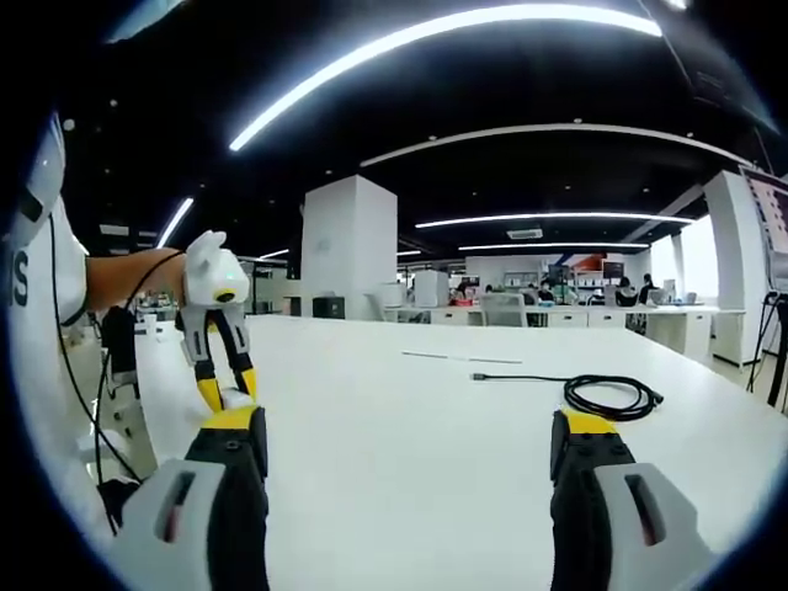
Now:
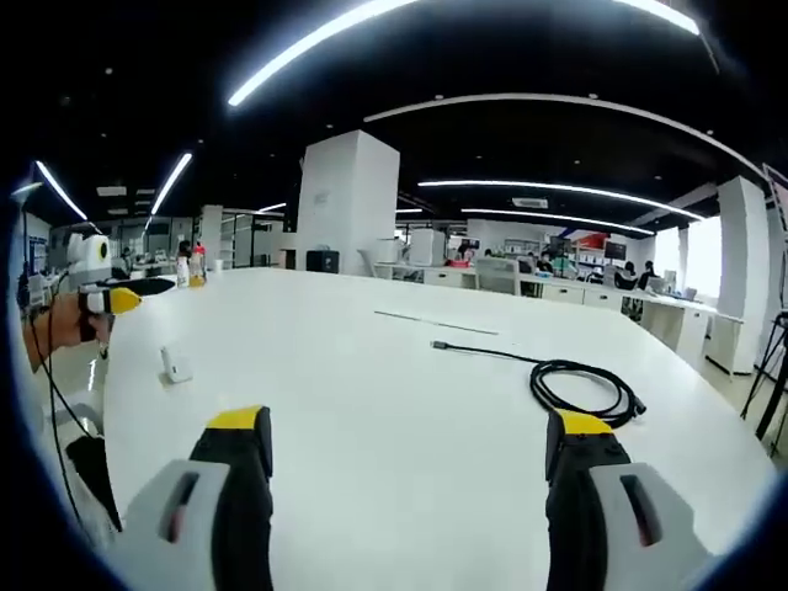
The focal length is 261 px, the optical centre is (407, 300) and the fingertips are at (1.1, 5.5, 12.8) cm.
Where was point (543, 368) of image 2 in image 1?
[572, 384]
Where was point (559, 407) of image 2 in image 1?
[593, 411]
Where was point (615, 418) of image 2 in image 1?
[638, 410]
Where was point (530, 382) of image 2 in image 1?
[565, 397]
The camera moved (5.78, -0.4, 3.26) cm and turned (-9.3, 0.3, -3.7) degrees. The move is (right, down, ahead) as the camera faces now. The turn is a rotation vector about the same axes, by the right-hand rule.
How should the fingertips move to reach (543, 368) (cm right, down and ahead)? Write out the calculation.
In image 1: (572, 384)
Lens distortion: too large to triangulate
Depth ≈ 31.4 cm
Right of the camera ≈ 18.6 cm
Down from the camera ≈ 9.3 cm
From the fingertips = (right, down, depth) - fingertips = (18.6, 9.3, 31.4) - (1.1, 5.5, 12.8) = (17.5, 3.8, 18.6) cm
If I closed now, would that point be between the fingertips? no
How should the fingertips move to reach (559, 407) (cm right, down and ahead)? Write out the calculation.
In image 1: (593, 411)
Lens distortion: too large to triangulate
Depth ≈ 22.2 cm
Right of the camera ≈ 15.8 cm
Down from the camera ≈ 11.2 cm
From the fingertips = (right, down, depth) - fingertips = (15.8, 11.2, 22.2) - (1.1, 5.5, 12.8) = (14.7, 5.7, 9.4) cm
If I closed now, would that point be between the fingertips? no
